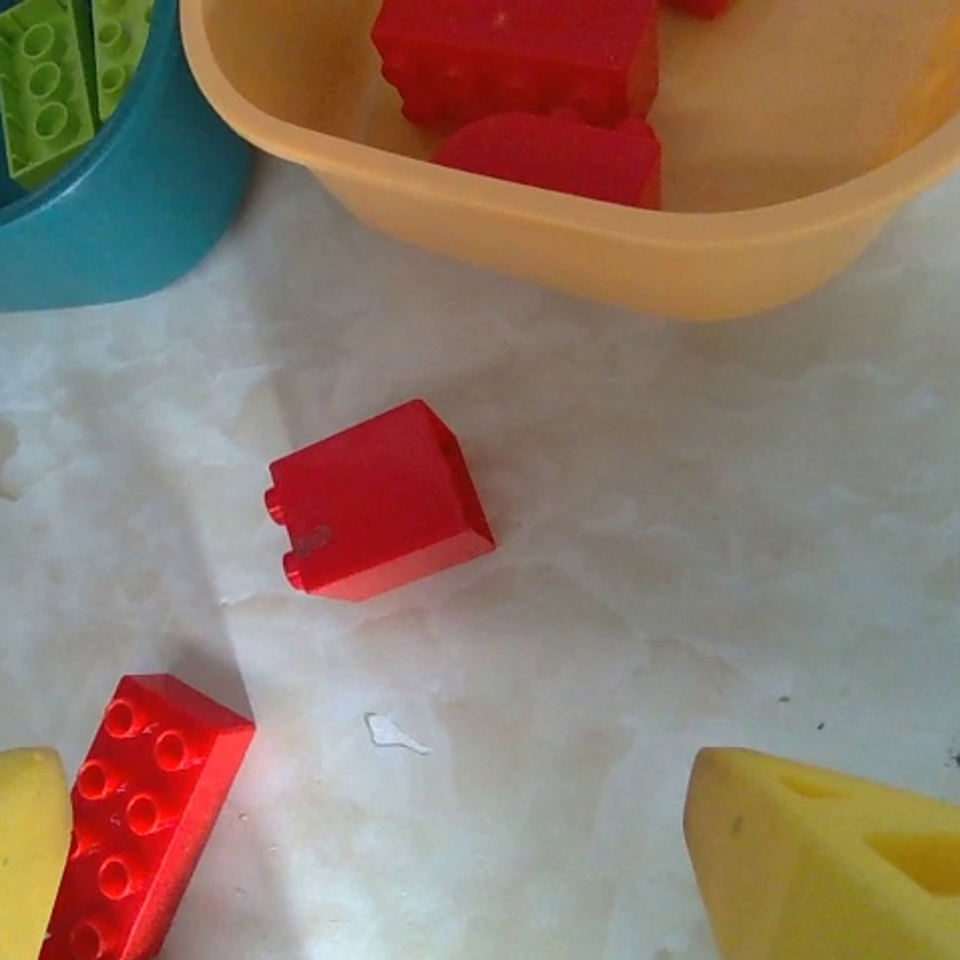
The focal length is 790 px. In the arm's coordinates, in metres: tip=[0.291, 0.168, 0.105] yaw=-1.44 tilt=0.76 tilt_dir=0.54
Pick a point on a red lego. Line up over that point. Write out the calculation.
Red lego: pixel (376, 503)
Where the gripper would land: (522, 735)
Error right in the picture ≈ -0.024 m
Error up in the picture ≈ 0.050 m
Picture right, in the arm's axes = (cos(yaw), sin(yaw)) = (cos(-1.44), sin(-1.44)) = (0.130, -0.991)
Picture up, in the arm's axes = (-sin(yaw), cos(yaw)) = (0.991, 0.130)
Move = error right × picture right + error up × picture up = -0.024 × (0.130, -0.991) + 0.050 × (0.991, 0.130) = (0.046, 0.030) m
Target = tip + move = (0.291, 0.168) + (0.046, 0.030) = (0.337, 0.198) m
Length of the move = √(0.046² + 0.030²) = 0.055 m
Lined up before moving (within 0.02 m)? 0.055 ≥ 0.02, so no
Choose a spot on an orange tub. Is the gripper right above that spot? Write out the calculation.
Orange tub: pixel (804, 115)
Where the gripper would land: (522, 735)
Error right in the picture ≈ 0.073 m
Error up in the picture ≈ 0.140 m
Picture right, in the arm's axes = (cos(yaw), sin(yaw)) = (cos(-1.44), sin(-1.44)) = (0.130, -0.991)
Picture up, in the arm's axes = (-sin(yaw), cos(yaw)) = (0.991, 0.130)
Move = error right × picture right + error up × picture up = 0.073 × (0.130, -0.991) + 0.140 × (0.991, 0.130) = (0.148, -0.054) m
Target = tip + move = (0.291, 0.168) + (0.148, -0.054) = (0.439, 0.114) m
Length of the move = √(0.148² + (-0.054)²) = 0.158 m
Lined up (within 0.02 m)? 0.158 ≥ 0.02, so no
